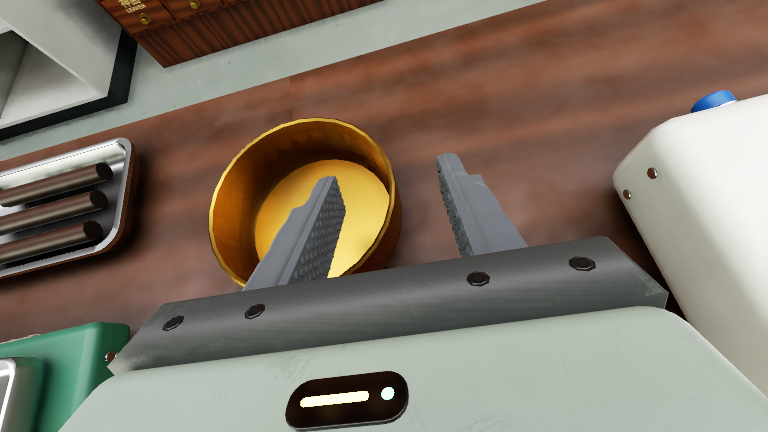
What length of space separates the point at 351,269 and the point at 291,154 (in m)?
0.118

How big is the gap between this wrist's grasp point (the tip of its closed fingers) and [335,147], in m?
0.080

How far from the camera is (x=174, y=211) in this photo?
0.874 feet

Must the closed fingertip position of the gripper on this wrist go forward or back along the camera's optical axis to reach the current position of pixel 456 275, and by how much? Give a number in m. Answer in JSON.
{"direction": "back", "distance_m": 0.115}

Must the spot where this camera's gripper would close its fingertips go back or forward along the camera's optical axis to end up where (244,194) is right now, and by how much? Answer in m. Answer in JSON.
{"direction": "forward", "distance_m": 0.049}

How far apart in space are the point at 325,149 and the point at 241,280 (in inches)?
4.55

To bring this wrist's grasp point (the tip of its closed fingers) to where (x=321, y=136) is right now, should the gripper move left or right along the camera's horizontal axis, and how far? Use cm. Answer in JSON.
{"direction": "left", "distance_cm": 4.8}

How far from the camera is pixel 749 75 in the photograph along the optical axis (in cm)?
22.2

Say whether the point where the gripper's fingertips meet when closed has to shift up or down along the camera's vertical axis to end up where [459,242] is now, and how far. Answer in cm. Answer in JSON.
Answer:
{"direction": "down", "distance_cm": 2.8}

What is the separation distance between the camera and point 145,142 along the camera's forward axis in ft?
0.993

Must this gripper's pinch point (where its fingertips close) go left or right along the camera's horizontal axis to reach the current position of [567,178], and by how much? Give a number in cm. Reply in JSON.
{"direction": "right", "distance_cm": 12.1}

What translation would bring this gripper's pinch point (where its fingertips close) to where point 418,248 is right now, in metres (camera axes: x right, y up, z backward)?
(0.020, -0.040, -0.033)

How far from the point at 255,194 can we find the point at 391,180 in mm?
117

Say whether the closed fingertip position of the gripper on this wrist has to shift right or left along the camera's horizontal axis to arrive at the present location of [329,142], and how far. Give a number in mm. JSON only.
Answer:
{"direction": "left", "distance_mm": 44}

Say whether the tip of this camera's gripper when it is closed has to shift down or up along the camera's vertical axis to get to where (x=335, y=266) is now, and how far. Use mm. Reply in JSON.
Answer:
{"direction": "down", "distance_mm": 52}

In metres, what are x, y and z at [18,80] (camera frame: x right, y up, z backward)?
(-1.922, 0.712, -1.694)

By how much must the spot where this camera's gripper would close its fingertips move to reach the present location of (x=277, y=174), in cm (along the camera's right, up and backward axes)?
(-8.7, 1.5, -6.8)

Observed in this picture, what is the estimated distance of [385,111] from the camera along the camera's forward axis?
0.266 m

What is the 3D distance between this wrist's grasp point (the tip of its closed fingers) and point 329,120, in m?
0.067

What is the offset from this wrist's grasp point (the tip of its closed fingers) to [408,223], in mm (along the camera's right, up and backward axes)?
(14, -23, -41)
